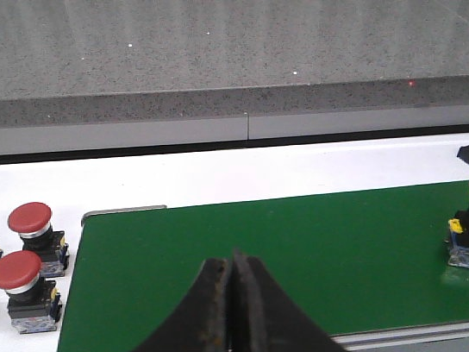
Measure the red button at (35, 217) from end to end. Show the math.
Actual size ≈ 3.6 cm
Endpoints: (9, 217), (50, 217)
Size in pixels = 50 − 9 = 41 px
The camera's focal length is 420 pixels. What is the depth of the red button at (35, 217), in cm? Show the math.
Depth = focal length × actual size ÷ size in pixels = 420 × 3.6 ÷ 41 = 36.9 cm
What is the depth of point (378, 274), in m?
0.339
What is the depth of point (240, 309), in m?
0.099
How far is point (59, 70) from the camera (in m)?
0.575
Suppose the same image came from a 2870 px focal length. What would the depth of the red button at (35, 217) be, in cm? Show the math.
Depth = focal length × actual size ÷ size in pixels = 2870 × 3.6 ÷ 41 = 252.0 cm
